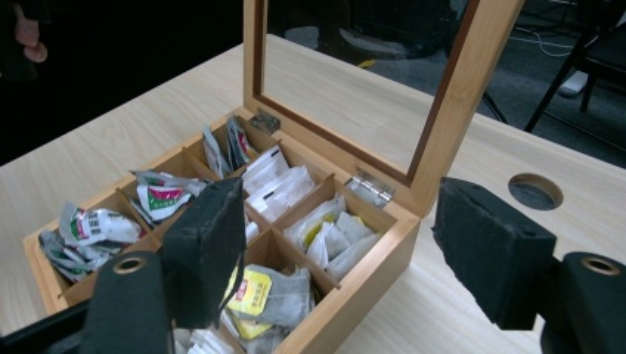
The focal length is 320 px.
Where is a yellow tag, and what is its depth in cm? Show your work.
Pixel: (248, 300)
Endpoints: (243, 311), (257, 272)
Apparent span = √((257 - 243)² + (311 - 272)²) = 41 px
True span ≈ 2.7 cm
Depth = focal length × true span / apparent span = 320 × 2.7 / 41 = 21.1 cm
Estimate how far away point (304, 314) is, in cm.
21.7
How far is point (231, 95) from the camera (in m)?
0.508
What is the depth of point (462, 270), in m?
0.087
